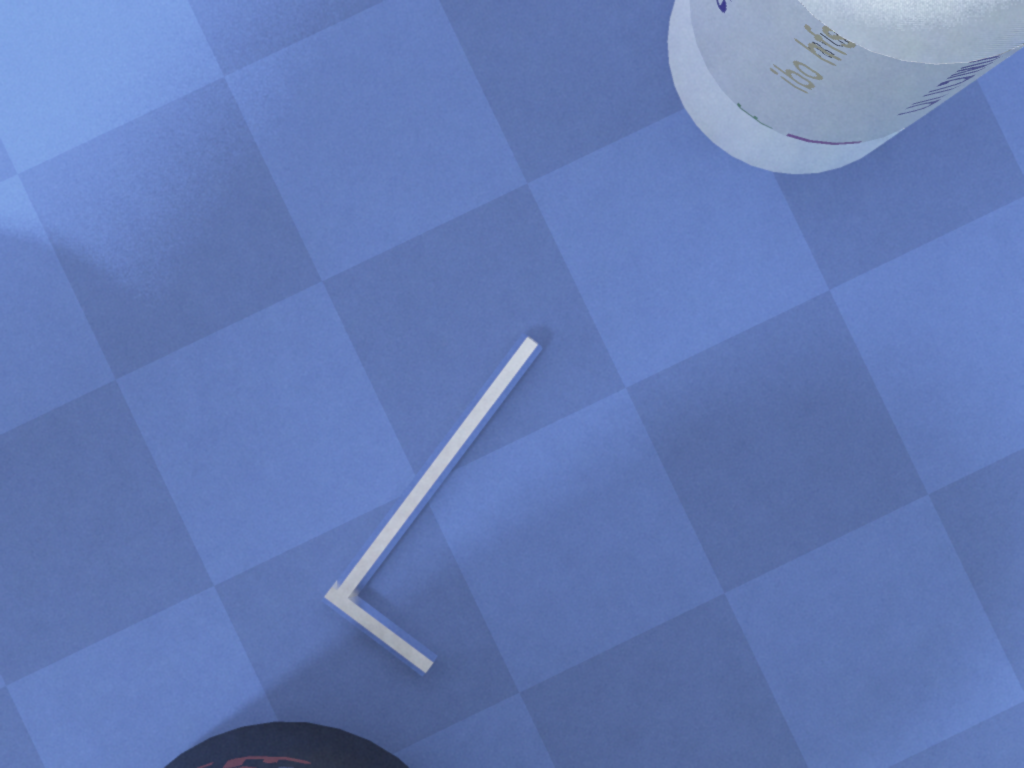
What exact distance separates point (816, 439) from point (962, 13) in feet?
0.506

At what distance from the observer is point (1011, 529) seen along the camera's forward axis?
0.368 metres

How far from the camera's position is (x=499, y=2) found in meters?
0.368

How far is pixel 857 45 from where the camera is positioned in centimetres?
25.4

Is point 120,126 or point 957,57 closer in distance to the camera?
point 957,57

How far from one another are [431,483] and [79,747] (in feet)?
0.327

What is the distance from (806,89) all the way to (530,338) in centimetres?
9.7

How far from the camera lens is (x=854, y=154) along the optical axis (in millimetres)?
349

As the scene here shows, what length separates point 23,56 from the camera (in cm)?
36.6

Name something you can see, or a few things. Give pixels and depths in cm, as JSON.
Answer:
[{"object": "hex key", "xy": [413, 506], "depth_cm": 36.1}]

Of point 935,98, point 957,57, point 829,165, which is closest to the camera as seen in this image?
point 957,57

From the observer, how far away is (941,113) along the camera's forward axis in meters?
0.370

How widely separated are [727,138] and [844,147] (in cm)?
3.2

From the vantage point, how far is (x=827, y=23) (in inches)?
9.94

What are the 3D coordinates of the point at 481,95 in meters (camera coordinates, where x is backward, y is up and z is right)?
(-0.368, 0.066, -0.007)

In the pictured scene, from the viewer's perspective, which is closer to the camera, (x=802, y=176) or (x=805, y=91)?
(x=805, y=91)

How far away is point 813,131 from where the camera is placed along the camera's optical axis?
31.8 centimetres

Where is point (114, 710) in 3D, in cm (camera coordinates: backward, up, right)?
(-36.4, -7.4, -9.0)
